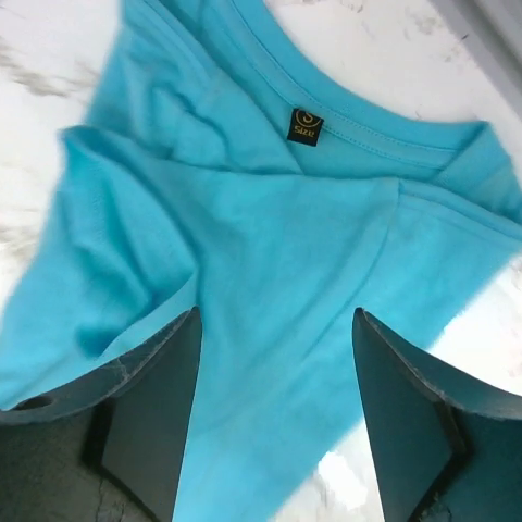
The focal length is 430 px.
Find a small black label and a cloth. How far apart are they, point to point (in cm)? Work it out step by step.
Small black label: pixel (306, 125), depth ~ 21.5 cm
Cloth: pixel (187, 203), depth ~ 22.6 cm
Gap across the image ~ 7.3 cm
Depth gap = 22.6 - 21.5 = 1.1 cm
Straight-line distance = sqrt(gap across the image**2 + depth gap**2) = sqrt(7.3**2 + 1.1**2) = 7.4 cm
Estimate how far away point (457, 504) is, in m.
0.07
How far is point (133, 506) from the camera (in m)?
0.08
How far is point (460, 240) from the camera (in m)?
0.21
